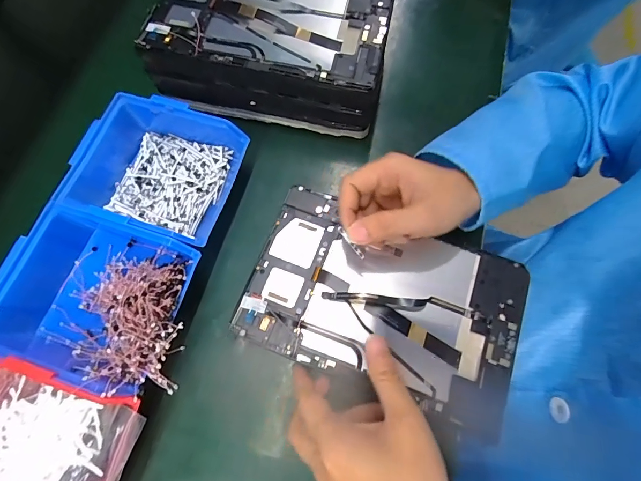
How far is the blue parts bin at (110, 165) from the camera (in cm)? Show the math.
Endpoints: (81, 141), (228, 197)
Real size ~ 15.9 cm
Apparent size = sqrt((228 - 81)**2 + (197 - 141)**2) = 157 px
Focal length ~ 360 px
Distance from the camera = focal length * real size / apparent size = 360 * 15.9 / 157 = 36.5 cm
